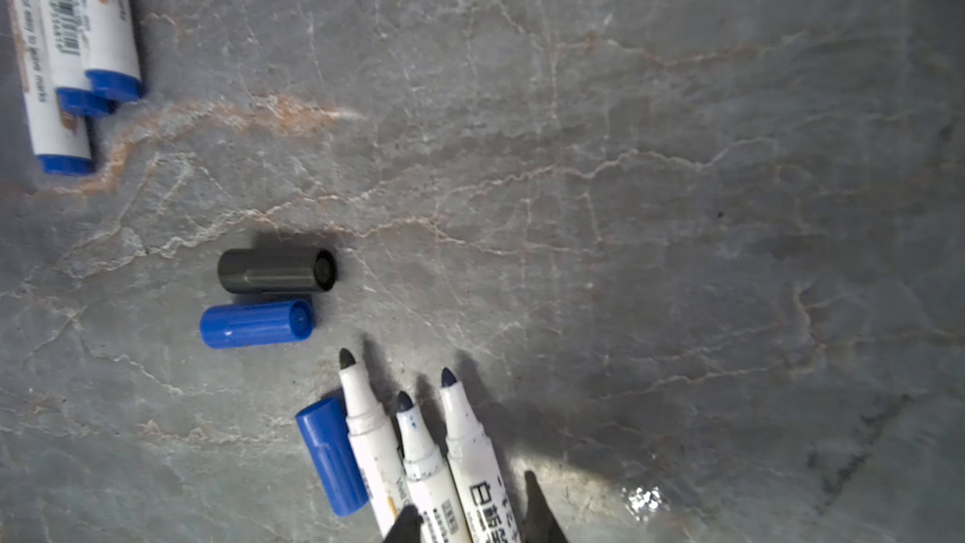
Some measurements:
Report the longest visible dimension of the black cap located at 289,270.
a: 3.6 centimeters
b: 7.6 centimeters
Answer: a
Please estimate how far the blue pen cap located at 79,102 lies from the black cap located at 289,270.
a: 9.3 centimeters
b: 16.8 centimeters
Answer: a
